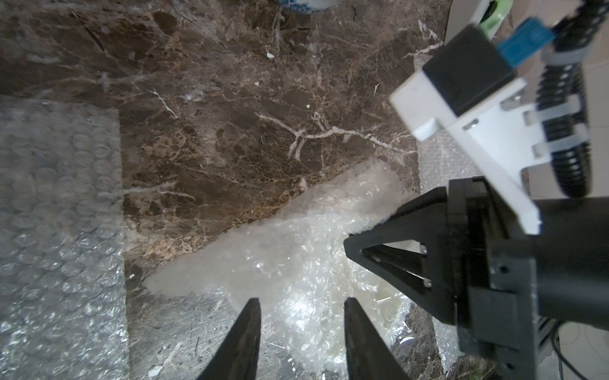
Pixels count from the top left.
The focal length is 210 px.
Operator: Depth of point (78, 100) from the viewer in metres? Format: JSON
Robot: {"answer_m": 0.145}
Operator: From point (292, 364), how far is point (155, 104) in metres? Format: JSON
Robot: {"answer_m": 0.247}
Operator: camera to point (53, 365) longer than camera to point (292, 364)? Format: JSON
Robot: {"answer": false}
